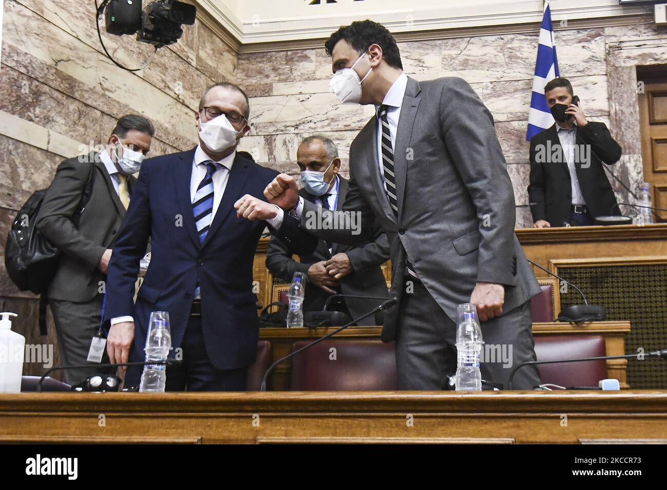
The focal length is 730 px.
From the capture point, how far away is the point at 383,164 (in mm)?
2188

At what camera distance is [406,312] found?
2100 millimetres

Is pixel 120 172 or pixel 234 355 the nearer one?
pixel 234 355

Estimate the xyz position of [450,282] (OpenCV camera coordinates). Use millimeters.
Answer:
(323, 103, 2027)

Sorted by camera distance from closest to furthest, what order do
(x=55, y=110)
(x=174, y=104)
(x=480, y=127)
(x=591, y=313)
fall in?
1. (x=480, y=127)
2. (x=591, y=313)
3. (x=55, y=110)
4. (x=174, y=104)

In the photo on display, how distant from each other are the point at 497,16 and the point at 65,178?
4.25 meters

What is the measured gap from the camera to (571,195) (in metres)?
4.84

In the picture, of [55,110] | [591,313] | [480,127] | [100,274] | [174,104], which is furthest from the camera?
[174,104]

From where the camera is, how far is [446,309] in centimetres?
199

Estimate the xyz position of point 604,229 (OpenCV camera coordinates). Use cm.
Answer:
(151, -9, 408)

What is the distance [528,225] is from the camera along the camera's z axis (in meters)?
5.85

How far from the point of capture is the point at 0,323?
171 centimetres

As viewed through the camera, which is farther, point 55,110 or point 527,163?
point 527,163

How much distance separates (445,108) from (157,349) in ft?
3.47

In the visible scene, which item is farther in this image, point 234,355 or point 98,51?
point 98,51

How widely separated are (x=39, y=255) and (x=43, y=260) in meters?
0.03

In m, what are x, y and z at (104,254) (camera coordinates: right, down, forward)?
(-0.98, 0.04, 3.13)

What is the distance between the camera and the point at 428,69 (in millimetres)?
6336

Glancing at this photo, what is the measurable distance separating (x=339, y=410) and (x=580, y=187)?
3916 millimetres

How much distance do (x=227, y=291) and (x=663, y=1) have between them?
5.10 m

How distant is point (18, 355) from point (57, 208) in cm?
167

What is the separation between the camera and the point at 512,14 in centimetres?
620

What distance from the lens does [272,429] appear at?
51.9 inches
